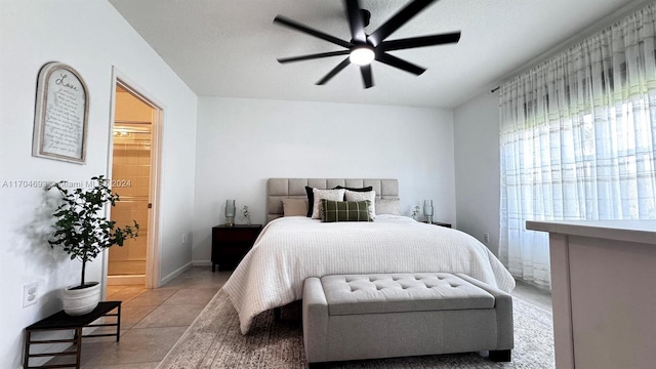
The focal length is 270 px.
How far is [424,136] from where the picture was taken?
187 inches

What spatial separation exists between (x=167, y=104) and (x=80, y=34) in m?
1.36

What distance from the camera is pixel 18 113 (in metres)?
1.52

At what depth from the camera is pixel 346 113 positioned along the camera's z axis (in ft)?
14.9

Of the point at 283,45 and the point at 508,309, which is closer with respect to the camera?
the point at 508,309

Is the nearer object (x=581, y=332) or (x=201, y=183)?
(x=581, y=332)

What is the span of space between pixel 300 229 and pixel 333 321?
3.08 feet

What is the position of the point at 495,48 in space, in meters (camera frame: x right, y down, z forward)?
(1.75, -1.42, 2.87)

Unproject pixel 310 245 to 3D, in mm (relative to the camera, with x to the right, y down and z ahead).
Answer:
(-136, 461, 2076)

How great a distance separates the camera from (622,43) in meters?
2.27

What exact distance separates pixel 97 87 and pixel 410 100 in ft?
12.9

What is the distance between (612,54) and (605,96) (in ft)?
1.12

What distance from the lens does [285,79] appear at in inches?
142

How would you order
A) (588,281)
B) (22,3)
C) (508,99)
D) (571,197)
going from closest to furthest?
(588,281)
(22,3)
(571,197)
(508,99)

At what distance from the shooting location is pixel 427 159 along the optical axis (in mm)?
4738

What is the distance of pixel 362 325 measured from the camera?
1555 mm

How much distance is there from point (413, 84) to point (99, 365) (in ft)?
13.6

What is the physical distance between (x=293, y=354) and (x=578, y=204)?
286cm

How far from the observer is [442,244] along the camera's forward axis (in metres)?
2.19

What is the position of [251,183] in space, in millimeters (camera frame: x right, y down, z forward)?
(-1188, -8, 4277)

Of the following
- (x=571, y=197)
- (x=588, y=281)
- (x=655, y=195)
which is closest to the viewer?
(x=588, y=281)

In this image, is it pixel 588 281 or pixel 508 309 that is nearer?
pixel 588 281

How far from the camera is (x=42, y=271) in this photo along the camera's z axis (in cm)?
167
